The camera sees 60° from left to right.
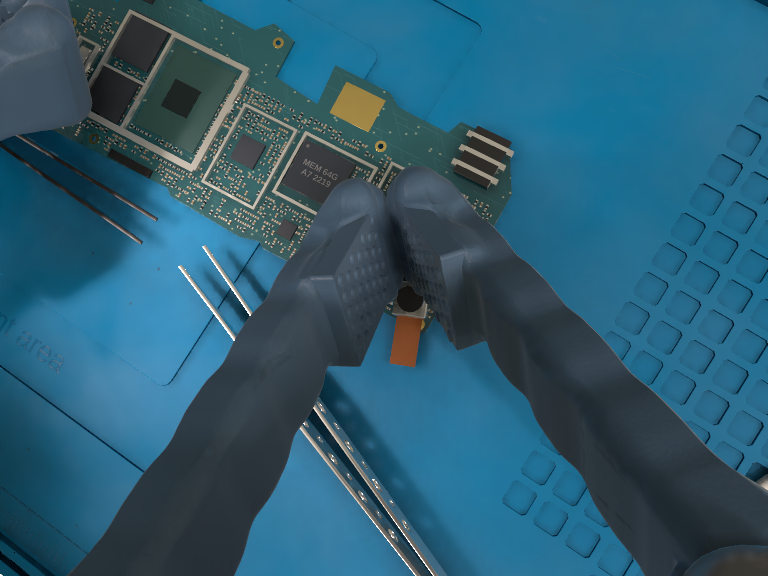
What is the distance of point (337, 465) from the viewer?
0.18 m

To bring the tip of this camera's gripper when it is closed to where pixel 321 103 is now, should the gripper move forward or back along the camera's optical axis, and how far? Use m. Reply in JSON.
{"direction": "forward", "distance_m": 0.019}

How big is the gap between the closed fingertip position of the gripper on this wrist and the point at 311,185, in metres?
0.03

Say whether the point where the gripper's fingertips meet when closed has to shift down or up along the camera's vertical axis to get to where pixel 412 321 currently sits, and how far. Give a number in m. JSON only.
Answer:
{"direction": "down", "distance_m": 0.026}

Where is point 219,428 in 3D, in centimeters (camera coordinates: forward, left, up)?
(10.8, 2.7, -2.3)

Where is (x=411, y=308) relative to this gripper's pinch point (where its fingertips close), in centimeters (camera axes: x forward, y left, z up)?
(0.2, -0.5, -2.2)

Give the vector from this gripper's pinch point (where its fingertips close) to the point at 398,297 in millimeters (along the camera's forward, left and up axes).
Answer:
(3, -1, -19)

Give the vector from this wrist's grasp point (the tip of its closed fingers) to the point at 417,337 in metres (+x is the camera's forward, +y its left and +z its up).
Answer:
(0.007, -0.006, -0.030)

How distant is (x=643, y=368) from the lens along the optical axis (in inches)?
7.00

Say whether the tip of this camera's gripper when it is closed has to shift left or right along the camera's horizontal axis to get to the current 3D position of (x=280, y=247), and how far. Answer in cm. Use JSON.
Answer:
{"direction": "left", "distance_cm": 3.3}

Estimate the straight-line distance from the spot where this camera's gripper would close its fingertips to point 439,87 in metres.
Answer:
0.05

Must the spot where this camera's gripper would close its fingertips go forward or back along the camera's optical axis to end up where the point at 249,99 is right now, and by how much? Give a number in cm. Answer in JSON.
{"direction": "forward", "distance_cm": 2.2}

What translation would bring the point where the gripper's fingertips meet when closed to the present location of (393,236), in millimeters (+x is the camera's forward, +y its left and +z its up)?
(-9, 0, -4)

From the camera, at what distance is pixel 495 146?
18.4 cm

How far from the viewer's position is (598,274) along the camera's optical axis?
0.593 feet

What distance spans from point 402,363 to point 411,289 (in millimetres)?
21

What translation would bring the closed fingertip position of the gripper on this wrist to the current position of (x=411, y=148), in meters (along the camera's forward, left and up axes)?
(0.014, -0.005, 0.023)

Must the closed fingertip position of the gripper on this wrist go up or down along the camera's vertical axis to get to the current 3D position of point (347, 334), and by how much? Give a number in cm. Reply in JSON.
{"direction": "down", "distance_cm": 2.7}
